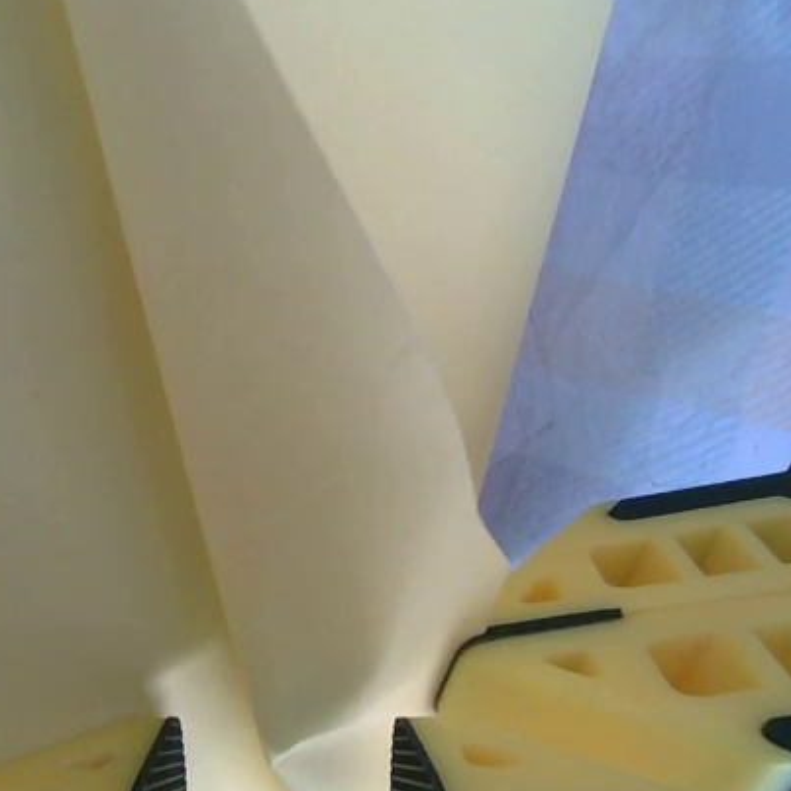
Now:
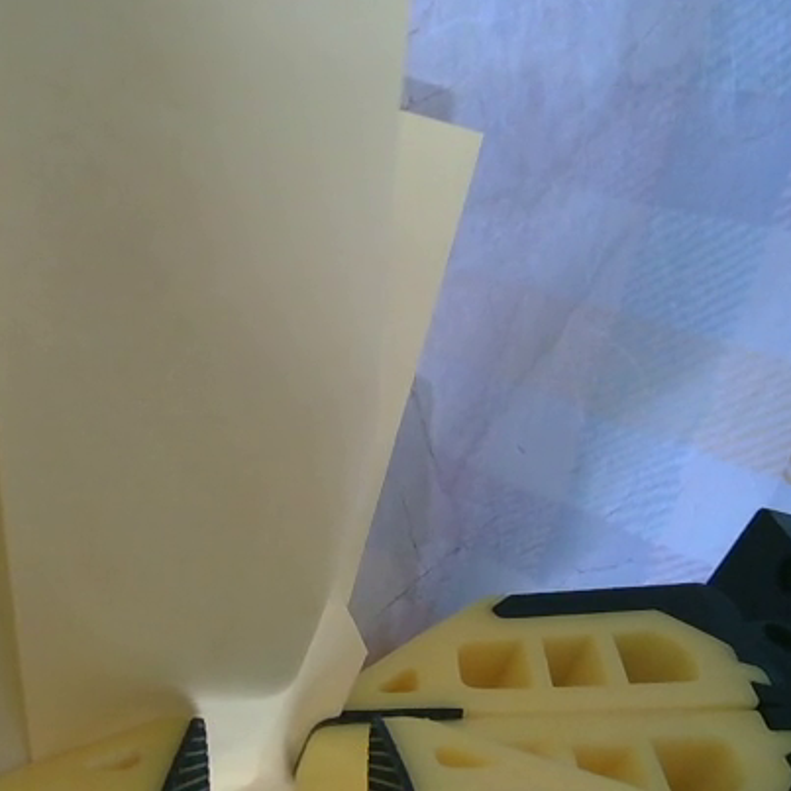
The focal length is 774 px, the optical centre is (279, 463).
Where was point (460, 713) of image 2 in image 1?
moved
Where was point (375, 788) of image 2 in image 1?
on the gripper
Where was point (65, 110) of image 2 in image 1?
out of view
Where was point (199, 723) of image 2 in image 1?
on the gripper
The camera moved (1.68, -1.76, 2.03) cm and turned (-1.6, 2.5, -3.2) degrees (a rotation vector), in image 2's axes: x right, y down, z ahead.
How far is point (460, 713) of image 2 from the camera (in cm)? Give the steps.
Same point in image 1: it moved, so can't triangulate
Estimated depth ≈ 11.0 cm
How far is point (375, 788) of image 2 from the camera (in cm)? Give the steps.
Same point in image 1: it moves with the camera, so can't triangulate
Estimated depth ≈ 8.8 cm
